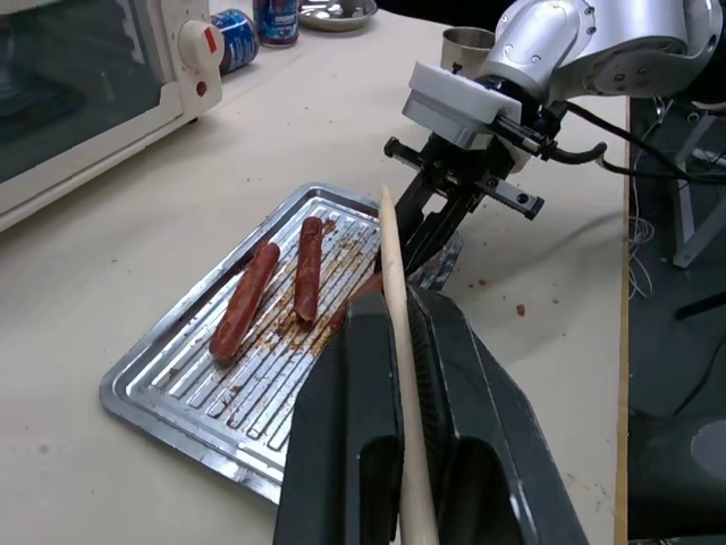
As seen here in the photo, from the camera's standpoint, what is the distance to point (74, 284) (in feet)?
0.907

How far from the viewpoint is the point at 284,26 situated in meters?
0.580

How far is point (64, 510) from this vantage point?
0.189 m

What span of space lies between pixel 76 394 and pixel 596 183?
0.434m

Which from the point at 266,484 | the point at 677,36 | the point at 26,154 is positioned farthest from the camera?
the point at 26,154

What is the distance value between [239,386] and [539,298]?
0.666 ft

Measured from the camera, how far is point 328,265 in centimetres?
30.2

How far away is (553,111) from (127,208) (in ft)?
0.989

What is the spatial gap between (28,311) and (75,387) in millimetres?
68

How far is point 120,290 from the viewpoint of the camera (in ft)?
0.903

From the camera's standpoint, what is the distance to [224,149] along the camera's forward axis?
1.302ft

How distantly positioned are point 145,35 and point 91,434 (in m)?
0.281

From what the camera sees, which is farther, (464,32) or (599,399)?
(464,32)

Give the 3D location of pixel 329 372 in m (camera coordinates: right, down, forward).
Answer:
(-0.005, 0.016, 0.071)

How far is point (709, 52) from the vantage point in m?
0.246

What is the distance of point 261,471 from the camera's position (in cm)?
19.8

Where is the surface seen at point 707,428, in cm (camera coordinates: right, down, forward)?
(29.8, 13.3, 37.7)

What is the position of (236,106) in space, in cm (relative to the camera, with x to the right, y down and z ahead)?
(-12.6, -17.2, 45.6)

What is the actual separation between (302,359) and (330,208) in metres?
0.140

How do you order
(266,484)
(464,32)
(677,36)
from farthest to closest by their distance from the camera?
(464,32) → (677,36) → (266,484)

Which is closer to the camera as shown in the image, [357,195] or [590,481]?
[590,481]

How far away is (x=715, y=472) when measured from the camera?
35.8 cm

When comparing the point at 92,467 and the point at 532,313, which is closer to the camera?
the point at 92,467
